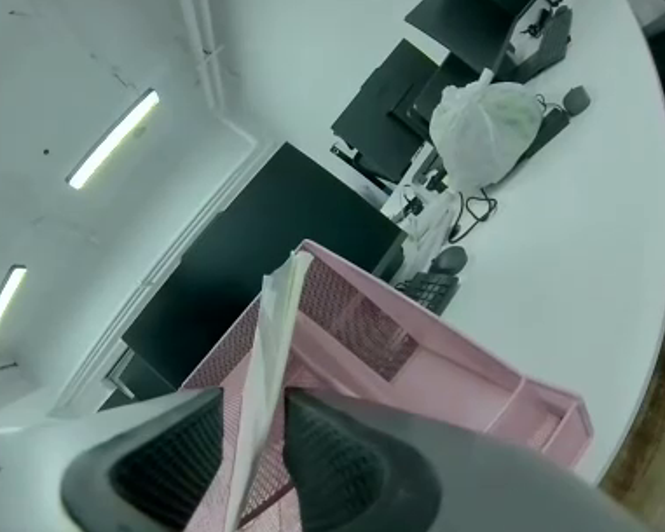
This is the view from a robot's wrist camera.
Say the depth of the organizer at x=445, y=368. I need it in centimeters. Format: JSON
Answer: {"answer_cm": 38.3}
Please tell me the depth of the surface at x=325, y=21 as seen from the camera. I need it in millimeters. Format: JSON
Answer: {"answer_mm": 1464}
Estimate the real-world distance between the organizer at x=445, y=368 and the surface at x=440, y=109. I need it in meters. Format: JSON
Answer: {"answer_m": 0.548}
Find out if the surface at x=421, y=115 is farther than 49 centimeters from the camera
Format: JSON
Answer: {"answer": true}
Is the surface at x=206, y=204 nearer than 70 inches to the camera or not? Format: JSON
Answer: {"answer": false}
